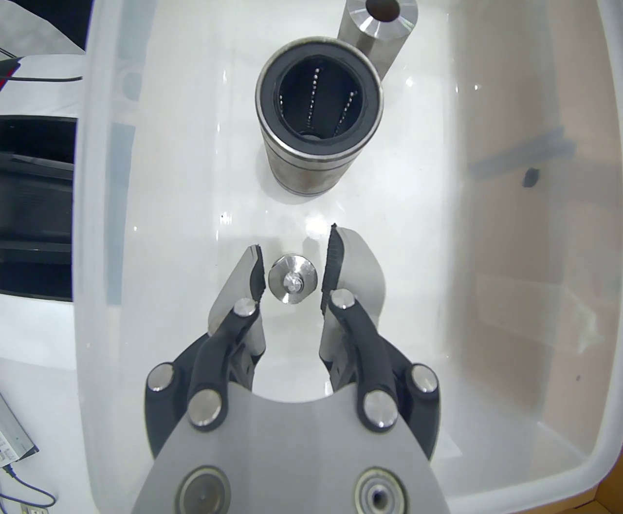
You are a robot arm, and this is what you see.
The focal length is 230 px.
1. Give me the difference in range between pixel (176, 165) and the black-lined linear bearing @ (319, 117), the first being farther. Report lengths in inches.
1.0
2. Distance of the silver bushing @ (381, 25) from the lens in inches?
4.2
3. Camera distance of pixel (243, 491) in inches?
1.7
4. Which is the more distant of pixel (421, 298) and pixel (284, 107)?
pixel (421, 298)
5. Which has the lower depth value, pixel (287, 183) or pixel (361, 102)?
pixel (361, 102)
6. What is the distance between pixel (243, 491) and pixel (176, 165), measured point to point in inches?
6.5
7. How far back from the lens is pixel (50, 185) in inches?
16.7
8. Any idea how far the black-lined linear bearing @ (319, 117) is from the silver bushing @ (381, 25) in inches?
2.1
